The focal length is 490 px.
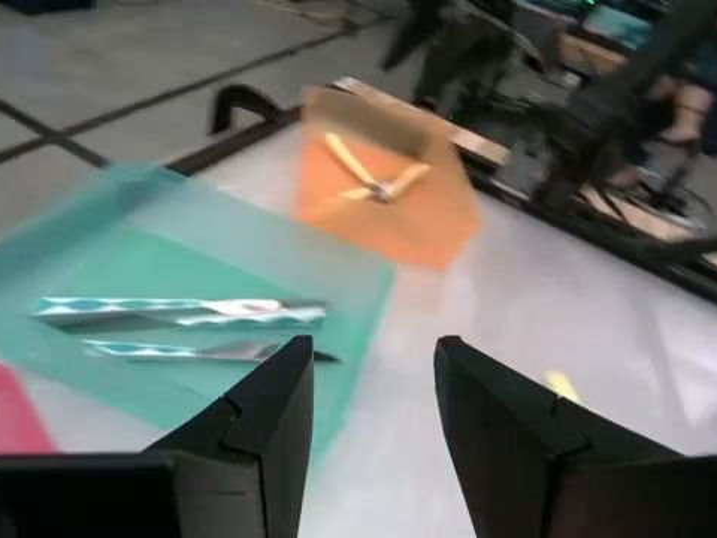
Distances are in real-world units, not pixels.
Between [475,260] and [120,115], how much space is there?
7.028 feet

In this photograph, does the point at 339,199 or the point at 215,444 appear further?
the point at 339,199

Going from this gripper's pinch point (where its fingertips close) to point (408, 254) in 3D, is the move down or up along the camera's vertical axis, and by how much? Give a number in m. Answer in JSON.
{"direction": "up", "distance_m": 0.035}

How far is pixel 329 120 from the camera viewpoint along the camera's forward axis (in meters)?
0.66

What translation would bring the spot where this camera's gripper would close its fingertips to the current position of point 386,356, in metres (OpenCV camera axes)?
(0.019, 0.054, 0.304)

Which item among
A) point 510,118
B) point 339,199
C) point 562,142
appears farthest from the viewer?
point 510,118

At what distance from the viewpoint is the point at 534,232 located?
636 millimetres

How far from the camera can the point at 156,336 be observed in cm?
35.6

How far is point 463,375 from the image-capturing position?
8.8 cm

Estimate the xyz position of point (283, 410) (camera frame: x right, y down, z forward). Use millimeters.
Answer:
(-11, 20, 69)

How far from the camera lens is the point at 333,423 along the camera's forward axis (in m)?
0.35

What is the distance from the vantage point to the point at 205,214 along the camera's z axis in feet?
1.39

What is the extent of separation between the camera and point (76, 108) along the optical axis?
6.923ft

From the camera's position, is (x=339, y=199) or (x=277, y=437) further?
(x=339, y=199)

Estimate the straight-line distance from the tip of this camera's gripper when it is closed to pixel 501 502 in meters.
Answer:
0.04

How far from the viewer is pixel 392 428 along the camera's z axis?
1.192 feet

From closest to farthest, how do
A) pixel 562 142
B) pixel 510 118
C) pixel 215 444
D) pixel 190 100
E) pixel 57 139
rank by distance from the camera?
pixel 215 444 < pixel 562 142 < pixel 57 139 < pixel 190 100 < pixel 510 118

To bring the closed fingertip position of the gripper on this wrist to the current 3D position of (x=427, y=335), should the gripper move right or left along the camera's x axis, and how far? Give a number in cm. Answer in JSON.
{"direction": "right", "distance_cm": 5.9}

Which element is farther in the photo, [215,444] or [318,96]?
[318,96]

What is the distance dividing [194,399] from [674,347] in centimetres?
50.8

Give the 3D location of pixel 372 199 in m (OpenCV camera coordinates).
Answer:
(0.016, -0.083, 0.583)

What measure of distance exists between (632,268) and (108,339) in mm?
612

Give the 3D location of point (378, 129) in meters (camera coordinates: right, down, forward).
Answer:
(0.027, -0.198, 0.692)

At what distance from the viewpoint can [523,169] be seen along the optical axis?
72.6 centimetres

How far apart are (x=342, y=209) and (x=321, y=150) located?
0.510 feet

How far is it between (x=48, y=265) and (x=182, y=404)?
172mm

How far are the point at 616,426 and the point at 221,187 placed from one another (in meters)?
0.50
